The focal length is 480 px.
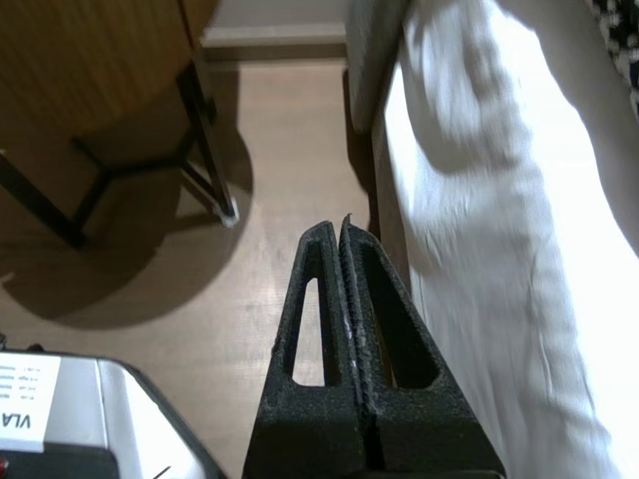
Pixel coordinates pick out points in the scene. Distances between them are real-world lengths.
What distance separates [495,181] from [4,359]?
543 millimetres

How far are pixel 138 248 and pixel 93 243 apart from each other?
0.09 m

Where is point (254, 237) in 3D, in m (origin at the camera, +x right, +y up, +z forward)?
(-0.124, 0.003, 0.872)

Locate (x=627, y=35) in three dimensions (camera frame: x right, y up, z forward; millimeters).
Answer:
(149, 99, 242)

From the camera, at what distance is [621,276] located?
252 mm

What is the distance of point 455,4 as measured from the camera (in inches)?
16.09

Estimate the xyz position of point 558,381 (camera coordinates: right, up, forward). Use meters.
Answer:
(0.131, -0.079, 0.268)

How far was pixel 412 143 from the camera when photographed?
532 mm

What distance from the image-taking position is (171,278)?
0.83 metres

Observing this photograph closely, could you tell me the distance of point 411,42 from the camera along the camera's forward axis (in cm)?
54.6

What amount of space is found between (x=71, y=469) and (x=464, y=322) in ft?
1.39

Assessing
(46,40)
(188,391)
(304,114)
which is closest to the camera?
(46,40)

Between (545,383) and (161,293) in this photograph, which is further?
(161,293)

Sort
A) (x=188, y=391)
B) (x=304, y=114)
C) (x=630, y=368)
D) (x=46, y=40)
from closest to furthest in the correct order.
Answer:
(x=630, y=368) < (x=46, y=40) < (x=188, y=391) < (x=304, y=114)

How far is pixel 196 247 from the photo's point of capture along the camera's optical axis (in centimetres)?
85.7

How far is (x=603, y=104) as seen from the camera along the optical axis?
270 mm

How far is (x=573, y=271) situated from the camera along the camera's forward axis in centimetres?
26.6

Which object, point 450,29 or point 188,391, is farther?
point 188,391

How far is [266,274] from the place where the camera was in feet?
2.77

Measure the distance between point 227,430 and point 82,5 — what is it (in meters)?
0.63

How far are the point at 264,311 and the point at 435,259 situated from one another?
17.85 inches

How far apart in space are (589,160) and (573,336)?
97 millimetres

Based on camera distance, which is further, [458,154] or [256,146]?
[256,146]
